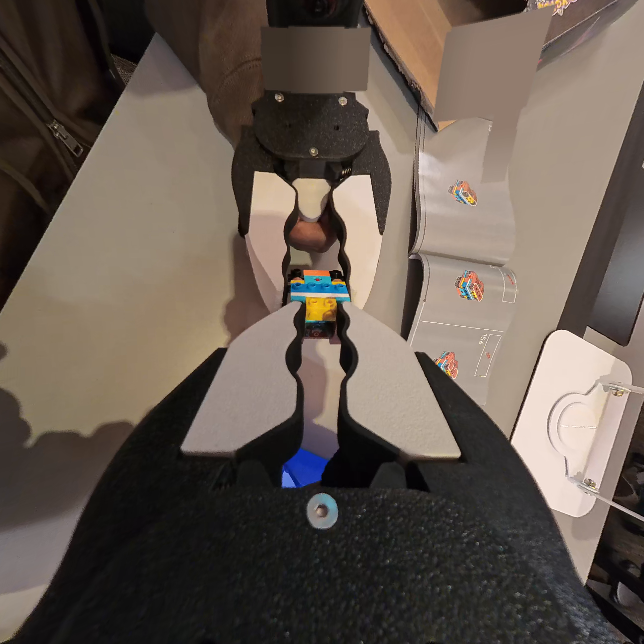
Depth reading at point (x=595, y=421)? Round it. Measured from the camera, point (x=595, y=421) is 0.37 meters away.
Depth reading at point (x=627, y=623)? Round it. Measured from the camera, point (x=627, y=623) is 1.19 meters away.
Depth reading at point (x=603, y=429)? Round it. Measured from the camera, point (x=603, y=429) is 0.38 meters away.
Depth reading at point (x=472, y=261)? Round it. Measured from the camera, point (x=472, y=261) is 0.33 meters away.
